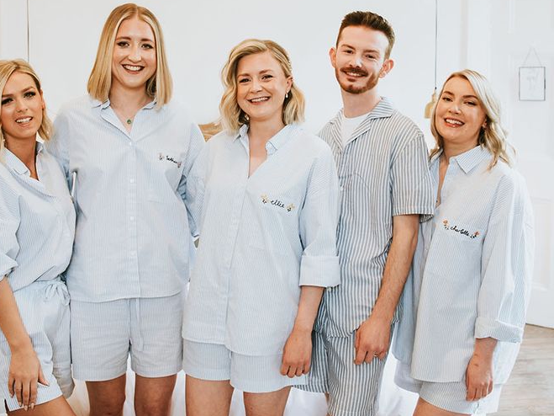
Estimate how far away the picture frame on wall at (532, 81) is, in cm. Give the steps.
Edges: (532, 65), (532, 101)
Real size ~ 23.5 cm
Size in the image = 101 - 65 = 36 px
Focal length ~ 670 px
Distance = focal length * real size / size in the image = 670 * 23.5 / 36 = 437.4 cm
